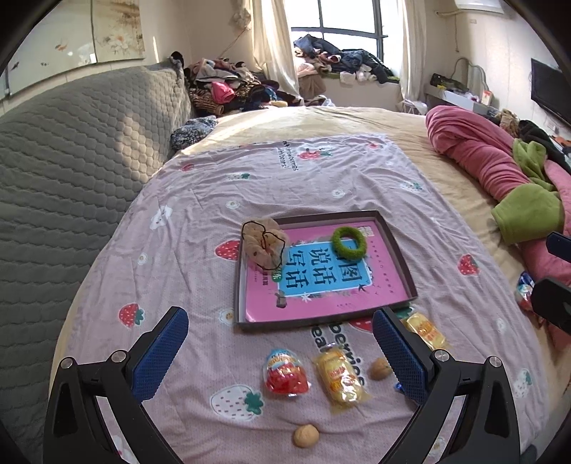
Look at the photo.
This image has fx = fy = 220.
Guess how far the strawberry-print sheet at pixel column 200, row 200 is from the lens. -> 588 mm
As seen in the photo, which lies farther from the camera: the surface at column 446, row 223 or the pink book at pixel column 321, row 282? -> the surface at column 446, row 223
Tell me whether the surface at column 292, row 323 is closer to the camera than the surface at column 296, row 63. -> yes
How far apart are the pink book at pixel column 321, row 282 and the strawberry-print sheet at pixel column 200, row 200 in real space, point to point? -> 412 mm
Could you estimate how far the surface at column 464, row 266 is from the camera? -> 355 mm
